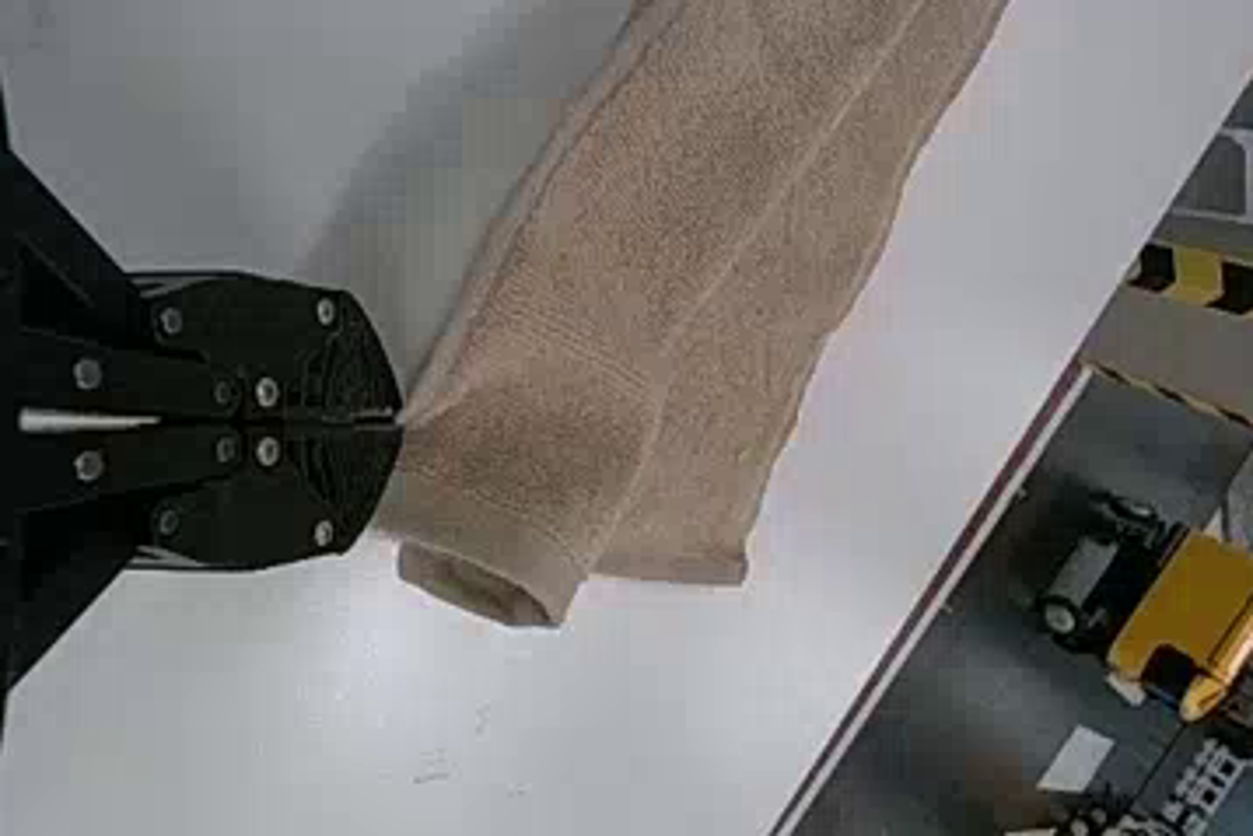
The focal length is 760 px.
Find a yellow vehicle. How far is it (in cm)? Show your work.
Pixel: (1160, 599)
Opposite edges: (1117, 672), (1203, 533)
Size in pixels = √((1203 − 1117)² + (672 − 533)²) = 163 px
Real size ≈ 72.8 cm
Depth = focal length × real size / size in pixels = 760 × 72.8 / 163 = 339.4 cm
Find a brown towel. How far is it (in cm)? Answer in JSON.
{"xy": [673, 267], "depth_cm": 27.3}
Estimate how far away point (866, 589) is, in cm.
47.1
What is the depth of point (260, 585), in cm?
23.5
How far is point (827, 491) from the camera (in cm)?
40.3
